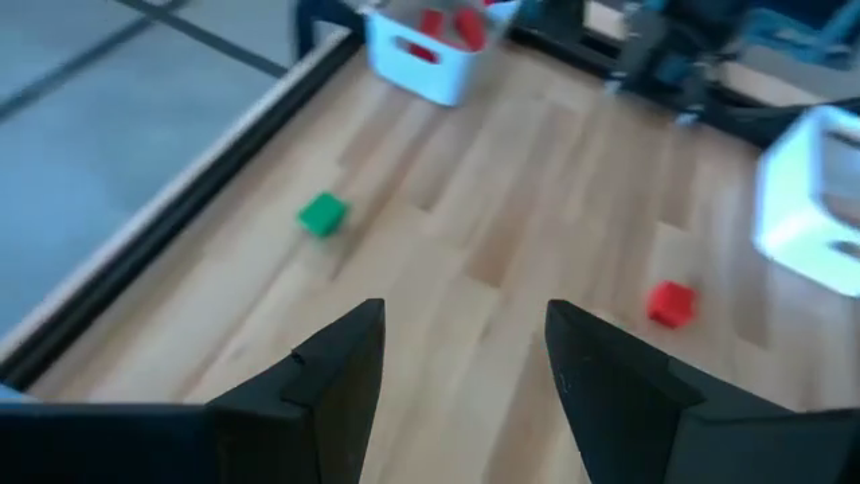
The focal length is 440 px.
Coming at the red cube at (671, 303) from the side opposite the green cube at (320, 213): is that the left or right in the camera image? Return JSON.
Answer:
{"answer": "right"}
In a horizontally flipped copy of this photo, is the green cube at (320, 213) to the right or left of the red cube at (671, 303)? Return JSON.
Answer:
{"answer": "right"}
